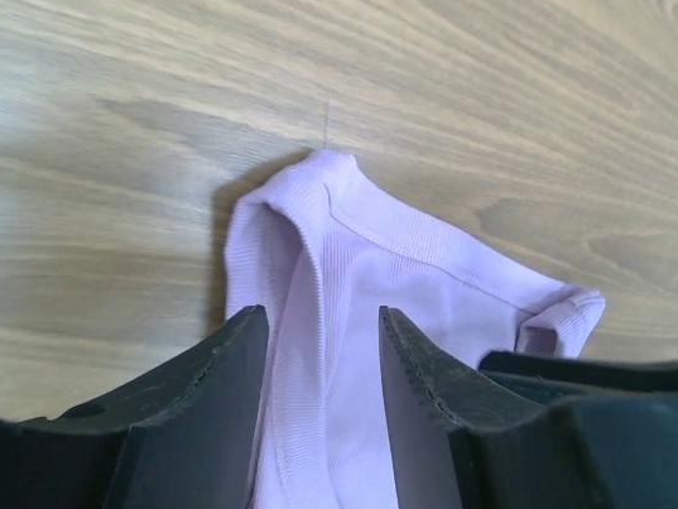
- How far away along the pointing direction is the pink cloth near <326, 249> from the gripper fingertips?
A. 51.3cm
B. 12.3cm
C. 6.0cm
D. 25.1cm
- C
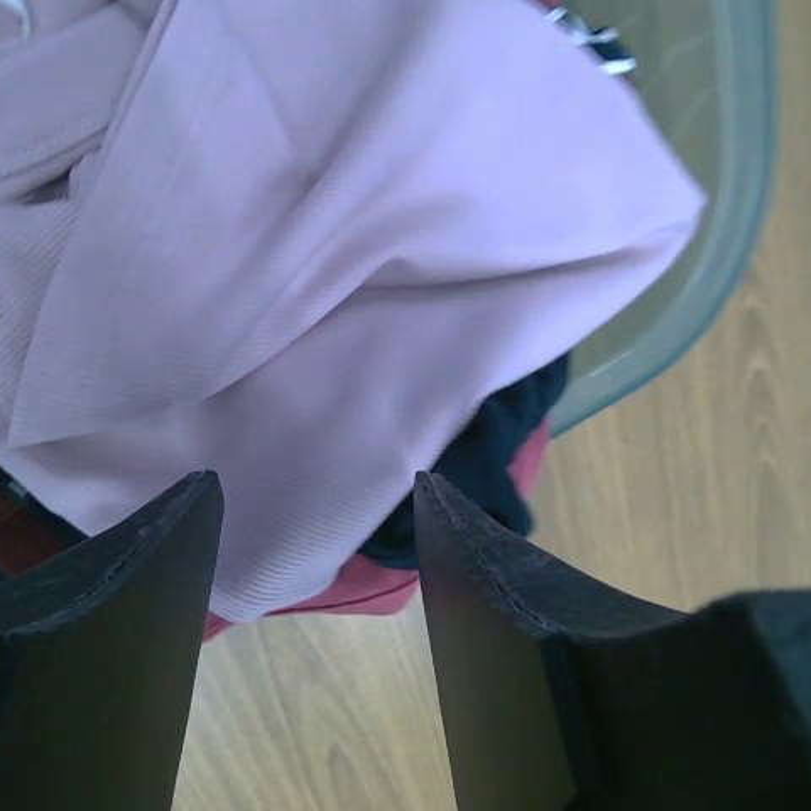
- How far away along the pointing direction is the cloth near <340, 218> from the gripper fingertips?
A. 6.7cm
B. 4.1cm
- A
